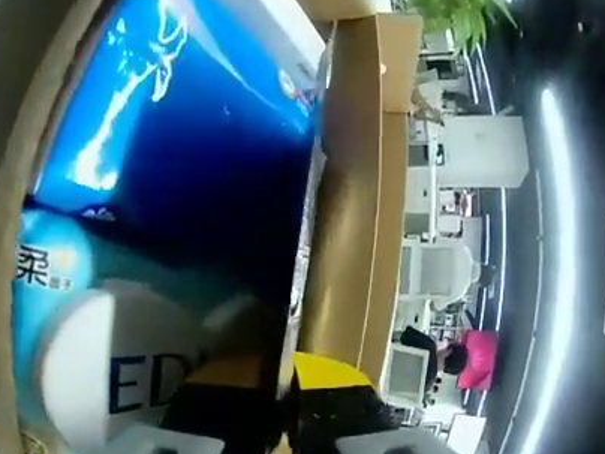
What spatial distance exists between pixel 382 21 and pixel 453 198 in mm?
4863

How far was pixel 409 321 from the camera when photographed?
2591 mm

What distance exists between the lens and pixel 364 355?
0.282 meters

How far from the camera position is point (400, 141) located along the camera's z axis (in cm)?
31.9

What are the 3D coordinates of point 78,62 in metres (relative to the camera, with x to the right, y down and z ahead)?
(-0.053, -0.040, 0.054)

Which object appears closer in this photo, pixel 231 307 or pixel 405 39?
pixel 231 307

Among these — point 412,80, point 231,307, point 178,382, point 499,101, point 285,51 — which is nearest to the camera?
point 178,382

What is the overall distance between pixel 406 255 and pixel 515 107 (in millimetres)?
3149

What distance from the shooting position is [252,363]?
0.329ft

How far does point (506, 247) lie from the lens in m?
4.107

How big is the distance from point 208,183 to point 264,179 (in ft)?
0.097

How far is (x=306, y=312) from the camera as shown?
16.1 centimetres

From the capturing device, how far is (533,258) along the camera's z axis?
341.1cm

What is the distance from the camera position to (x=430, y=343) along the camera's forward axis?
6.347 ft

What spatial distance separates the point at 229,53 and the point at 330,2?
123mm

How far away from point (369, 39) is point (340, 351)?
0.628 feet

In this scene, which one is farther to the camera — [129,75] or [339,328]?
[339,328]

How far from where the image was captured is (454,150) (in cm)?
421.6

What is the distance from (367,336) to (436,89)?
2.948 meters

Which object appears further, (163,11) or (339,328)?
(339,328)

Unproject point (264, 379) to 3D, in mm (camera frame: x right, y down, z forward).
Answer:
(-11, 49, 91)

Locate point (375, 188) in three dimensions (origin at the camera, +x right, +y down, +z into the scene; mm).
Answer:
(39, -20, 164)

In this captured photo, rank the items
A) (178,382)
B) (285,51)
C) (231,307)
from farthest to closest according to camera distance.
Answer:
(285,51) > (231,307) > (178,382)
